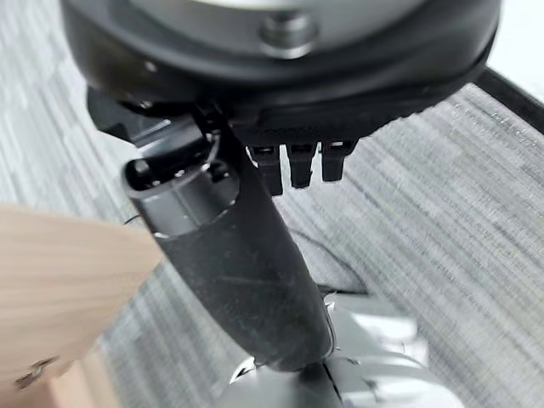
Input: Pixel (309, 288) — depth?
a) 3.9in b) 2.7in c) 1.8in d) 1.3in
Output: a)
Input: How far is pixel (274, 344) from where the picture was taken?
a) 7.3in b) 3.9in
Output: b)
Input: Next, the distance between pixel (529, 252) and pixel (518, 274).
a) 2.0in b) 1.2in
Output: a)
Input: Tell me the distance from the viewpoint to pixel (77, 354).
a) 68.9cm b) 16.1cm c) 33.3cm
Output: a)
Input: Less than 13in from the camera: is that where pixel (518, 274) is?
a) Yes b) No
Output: b)
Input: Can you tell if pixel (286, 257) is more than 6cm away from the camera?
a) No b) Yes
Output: b)
